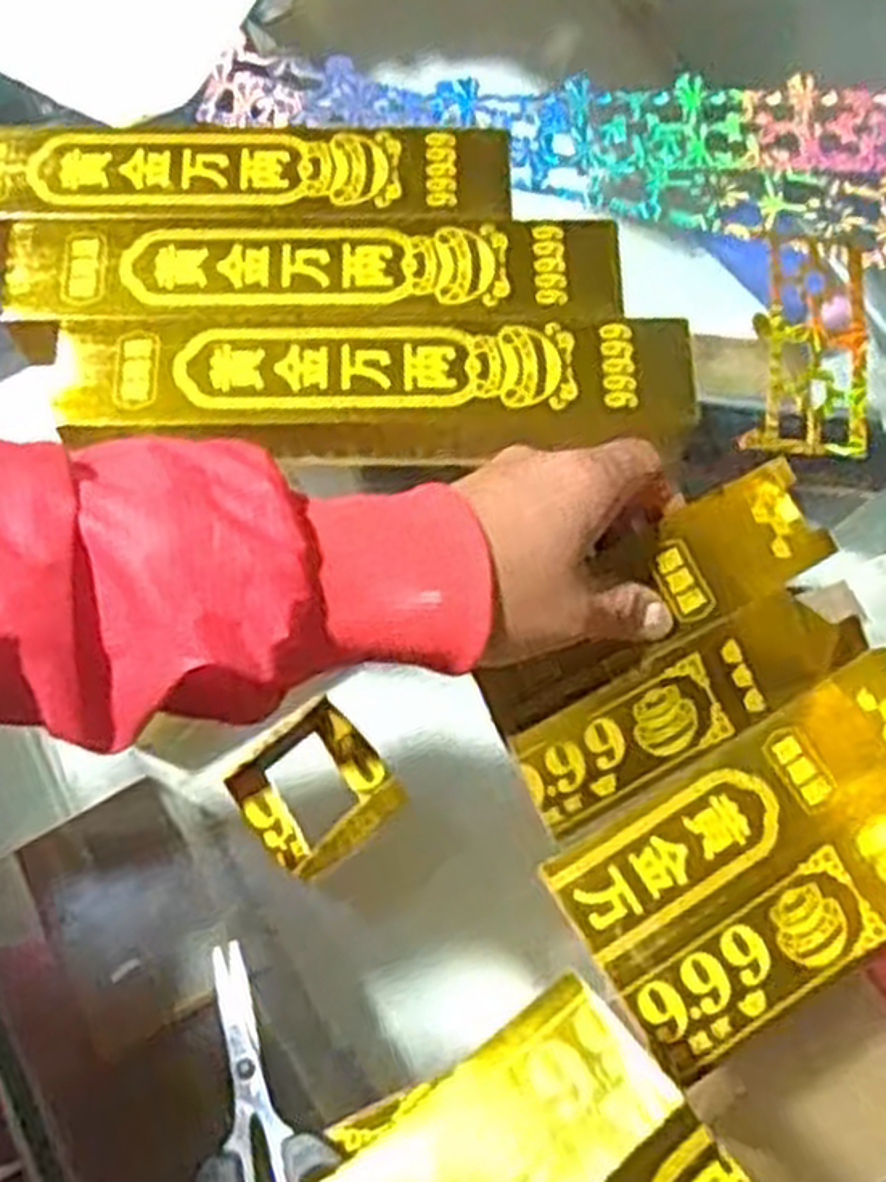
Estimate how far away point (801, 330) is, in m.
0.482
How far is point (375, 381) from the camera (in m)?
0.436
